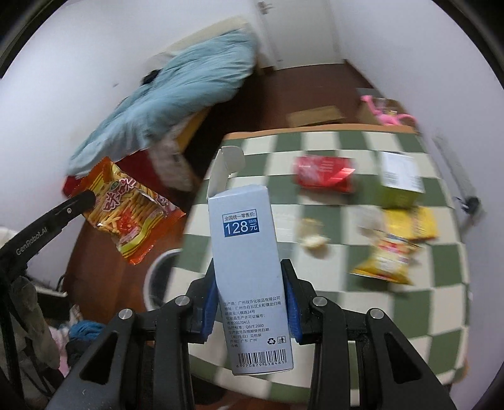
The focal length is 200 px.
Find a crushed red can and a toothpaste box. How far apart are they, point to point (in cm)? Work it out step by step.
Crushed red can: at (314, 171), depth ≈ 31.9 cm
Toothpaste box: at (242, 228), depth ≈ 10.1 cm
Difference across the image ≈ 14.1 cm
Depth difference = 31.9 − 10.1 = 21.8 cm
Total distance = √(difference across the image² + depth difference²) = √(14.1² + 21.8²) = 26.0 cm
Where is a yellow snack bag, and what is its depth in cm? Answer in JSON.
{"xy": [387, 262], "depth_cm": 20.9}
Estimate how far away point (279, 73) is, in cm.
199.5
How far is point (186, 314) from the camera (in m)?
0.070
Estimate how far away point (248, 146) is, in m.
0.504
